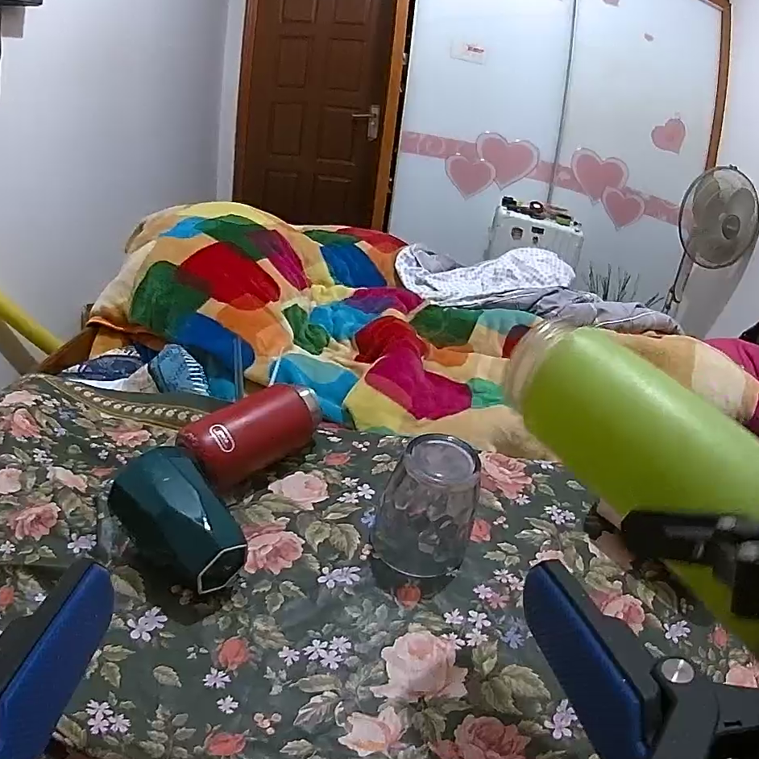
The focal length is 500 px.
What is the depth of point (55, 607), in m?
0.09
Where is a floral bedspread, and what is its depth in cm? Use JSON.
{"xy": [354, 739], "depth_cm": 24.5}
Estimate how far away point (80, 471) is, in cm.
48.0
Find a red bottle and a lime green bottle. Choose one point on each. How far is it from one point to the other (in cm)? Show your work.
Red bottle: at (274, 423), depth ≈ 40.8 cm
Lime green bottle: at (632, 433), depth ≈ 17.0 cm
Offset across the image ≈ 16.2 cm
Depth offset = 40.8 - 17.0 = 23.8 cm
Distance = √(offset across the image² + depth offset²) = √(16.2² + 23.8²) = 28.8 cm
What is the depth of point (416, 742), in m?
0.24
